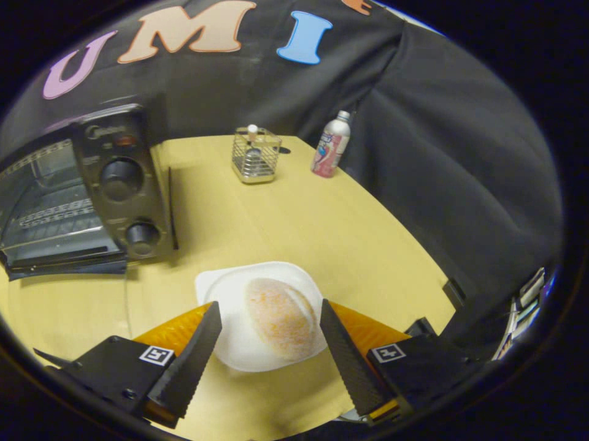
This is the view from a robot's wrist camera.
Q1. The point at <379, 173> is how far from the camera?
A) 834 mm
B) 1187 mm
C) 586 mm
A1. A

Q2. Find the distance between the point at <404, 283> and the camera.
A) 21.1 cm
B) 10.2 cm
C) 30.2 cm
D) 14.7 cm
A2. C

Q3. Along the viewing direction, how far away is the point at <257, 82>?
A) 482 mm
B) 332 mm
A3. A

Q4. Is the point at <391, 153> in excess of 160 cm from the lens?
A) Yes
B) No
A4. B

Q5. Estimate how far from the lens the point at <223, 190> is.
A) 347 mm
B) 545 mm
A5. A

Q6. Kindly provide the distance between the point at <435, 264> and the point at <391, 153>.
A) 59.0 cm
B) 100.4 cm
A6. A

